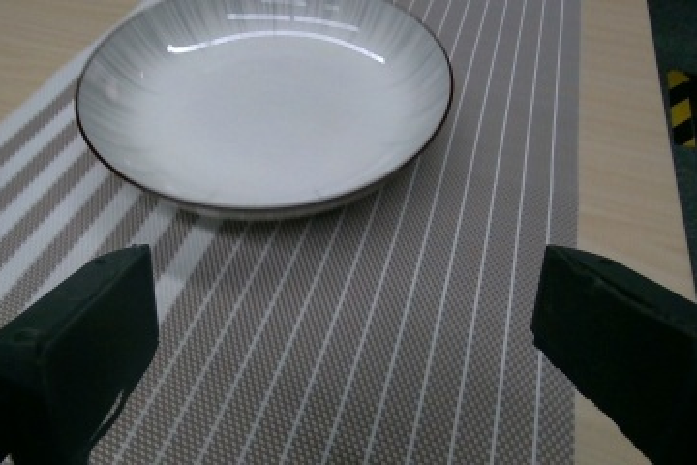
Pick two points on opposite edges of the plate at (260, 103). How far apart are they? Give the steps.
True span ≈ 16.8 cm
Opposite edges: (76, 109), (446, 109)
Span in the image = 446 − 76 = 370 px
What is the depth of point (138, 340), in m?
0.08
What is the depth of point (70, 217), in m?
0.20
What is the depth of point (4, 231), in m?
0.19
